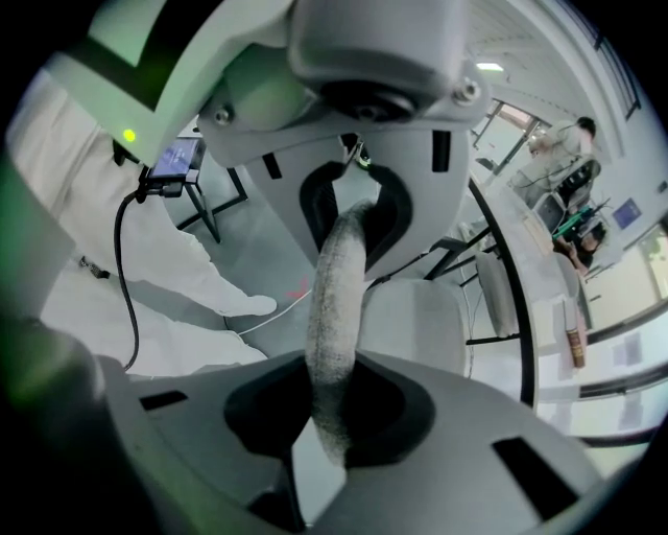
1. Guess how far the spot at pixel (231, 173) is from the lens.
898 millimeters
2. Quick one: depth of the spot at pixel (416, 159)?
53 millimeters
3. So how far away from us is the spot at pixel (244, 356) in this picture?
631 millimeters
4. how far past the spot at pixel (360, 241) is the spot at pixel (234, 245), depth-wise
873 millimeters
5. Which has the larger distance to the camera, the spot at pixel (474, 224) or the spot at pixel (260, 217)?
the spot at pixel (474, 224)
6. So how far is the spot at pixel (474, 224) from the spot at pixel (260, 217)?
1977 millimeters
